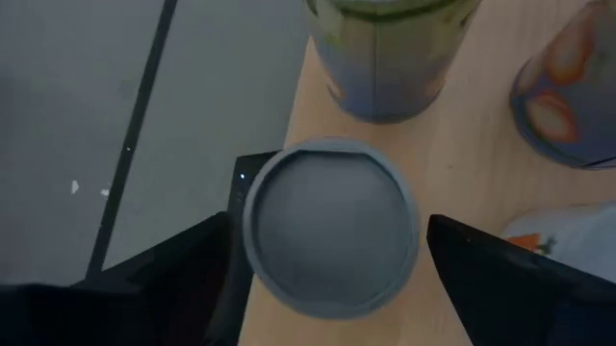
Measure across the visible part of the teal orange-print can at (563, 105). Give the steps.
Real size ≈ 5.9 cm
Edge pixels: (563, 28), (563, 162)
Apparent size = 162 − 28 = 134 px
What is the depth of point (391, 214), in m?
0.106
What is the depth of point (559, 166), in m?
0.144
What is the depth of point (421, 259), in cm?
14.8
